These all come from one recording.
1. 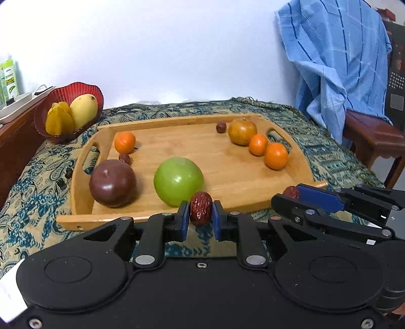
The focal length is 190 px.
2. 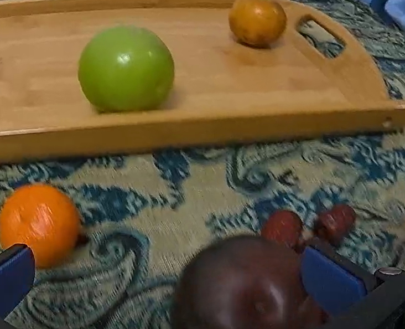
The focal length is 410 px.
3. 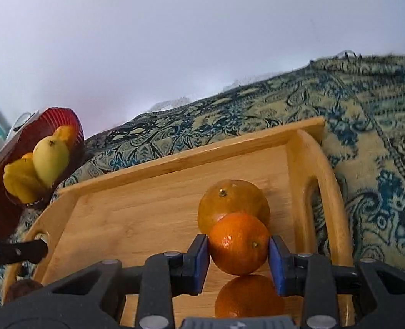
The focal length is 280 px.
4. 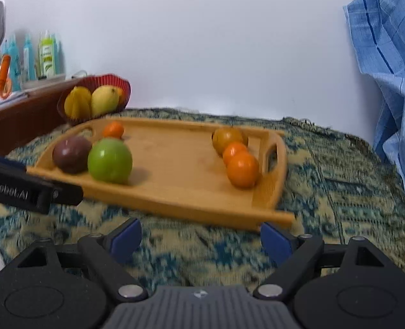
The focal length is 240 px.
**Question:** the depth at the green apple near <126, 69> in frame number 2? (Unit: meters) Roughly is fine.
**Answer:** about 0.23 m

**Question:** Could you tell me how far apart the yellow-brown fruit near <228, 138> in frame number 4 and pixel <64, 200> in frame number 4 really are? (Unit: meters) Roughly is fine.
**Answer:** about 0.24 m

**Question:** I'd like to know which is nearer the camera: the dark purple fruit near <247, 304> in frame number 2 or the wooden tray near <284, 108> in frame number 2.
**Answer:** the dark purple fruit

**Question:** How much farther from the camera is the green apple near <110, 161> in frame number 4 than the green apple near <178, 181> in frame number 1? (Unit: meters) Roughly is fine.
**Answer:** 0.06 m

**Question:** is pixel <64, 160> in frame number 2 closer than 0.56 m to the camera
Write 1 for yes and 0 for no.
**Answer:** 1

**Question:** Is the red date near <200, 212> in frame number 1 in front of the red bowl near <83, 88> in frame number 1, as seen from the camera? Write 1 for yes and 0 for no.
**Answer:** 1

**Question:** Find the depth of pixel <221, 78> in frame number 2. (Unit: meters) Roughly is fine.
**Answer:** about 0.32 m

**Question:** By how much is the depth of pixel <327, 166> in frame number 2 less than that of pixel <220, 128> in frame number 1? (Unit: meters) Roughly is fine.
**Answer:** 0.11 m

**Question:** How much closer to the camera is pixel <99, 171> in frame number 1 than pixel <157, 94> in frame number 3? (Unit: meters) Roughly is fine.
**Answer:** 0.41 m

